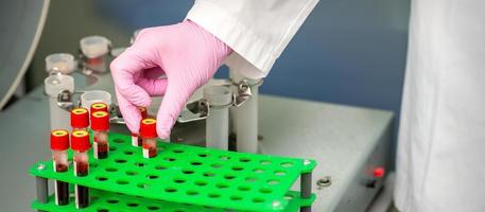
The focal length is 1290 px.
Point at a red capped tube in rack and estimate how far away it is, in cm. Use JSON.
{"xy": [81, 165], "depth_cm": 129.8}
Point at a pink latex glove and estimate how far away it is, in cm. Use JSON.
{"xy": [171, 62], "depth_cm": 137.4}
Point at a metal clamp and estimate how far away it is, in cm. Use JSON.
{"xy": [243, 91], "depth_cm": 146.6}
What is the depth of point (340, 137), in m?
1.635
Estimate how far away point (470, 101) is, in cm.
143.3
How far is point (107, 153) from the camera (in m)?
1.349
